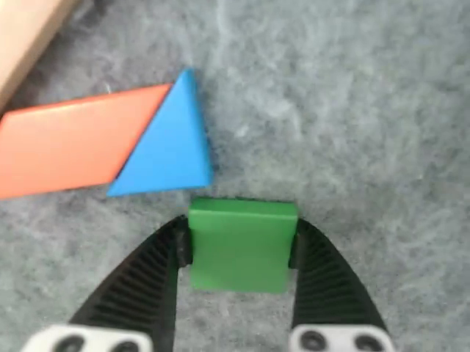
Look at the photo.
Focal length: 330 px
[request] Would you mind estimating how wide the green square is in millimeters?
[reply] To grasp the green square, the gripper must open about 33 millimetres.
[request] The orange parallelogram at (x=73, y=143) is how far from the blue triangle at (x=165, y=147) in millimeters?
[reply] The direct distance between the blue triangle and the orange parallelogram works out to 26 millimetres.
